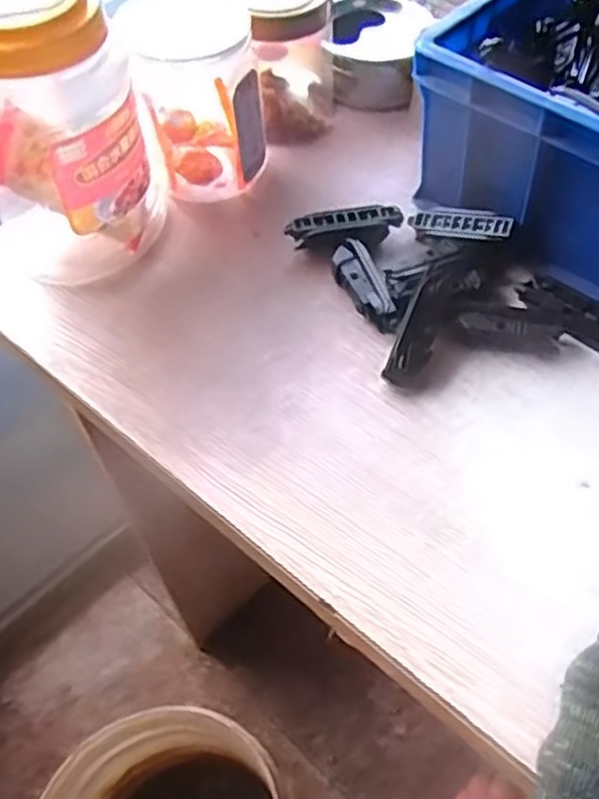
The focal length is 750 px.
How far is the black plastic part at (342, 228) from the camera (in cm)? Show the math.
Opposite edges: (284, 228), (401, 224)
Physical span ≈ 8.1 cm
Span in the image = √((401 − 284)² + (228 − 224)²) = 117 px
Depth = focal length × physical span ÷ span in the image = 750 × 8.1 ÷ 117 = 51.9 cm
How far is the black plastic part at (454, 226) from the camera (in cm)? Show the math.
Opposite edges: (407, 220), (513, 227)
Physical span ≈ 7.2 cm
Span in the image = √((513 − 407)² + (227 − 220)²) = 106 px
Depth = focal length × physical span ÷ span in the image = 750 × 7.2 ÷ 106 = 50.9 cm
